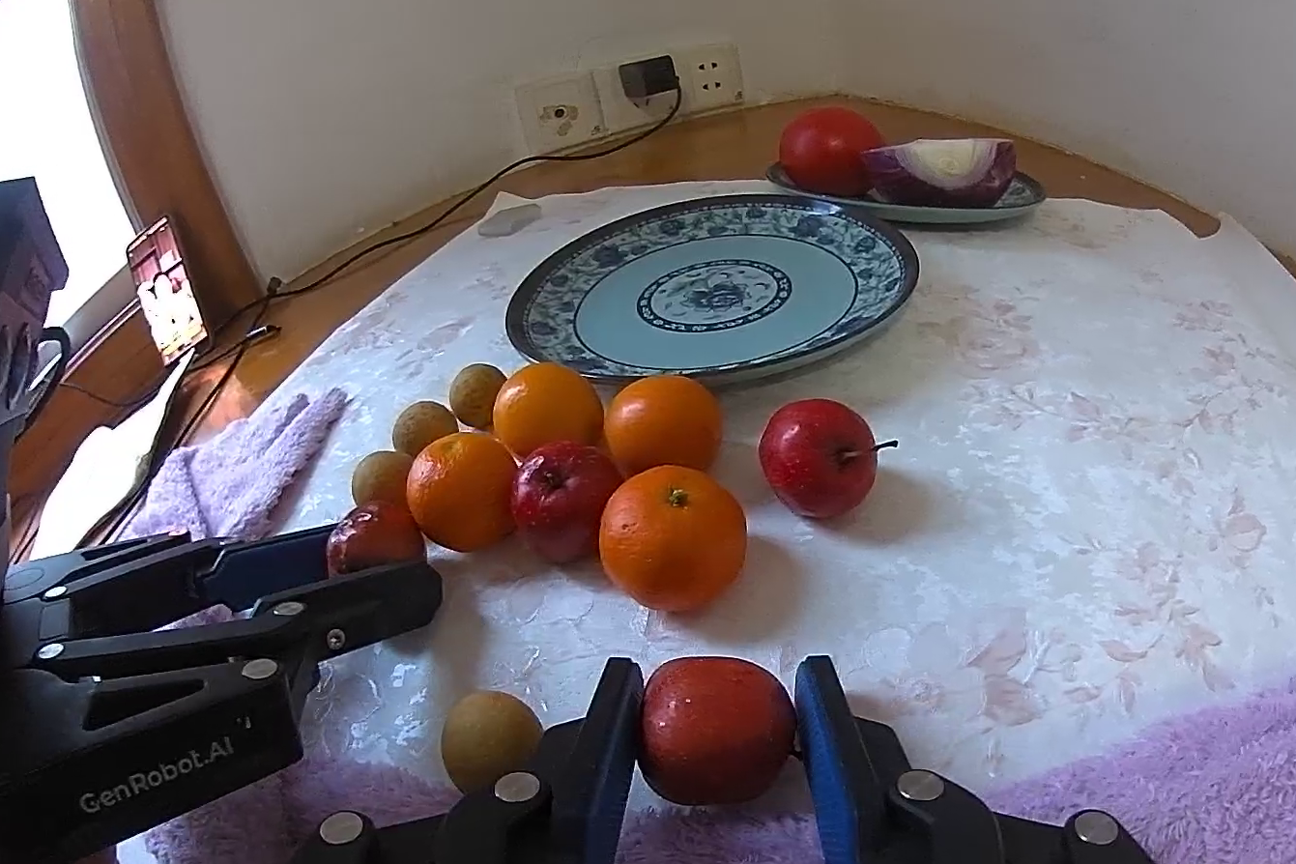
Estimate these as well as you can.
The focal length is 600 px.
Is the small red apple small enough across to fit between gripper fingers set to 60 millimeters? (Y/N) Y
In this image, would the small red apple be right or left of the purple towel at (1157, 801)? left
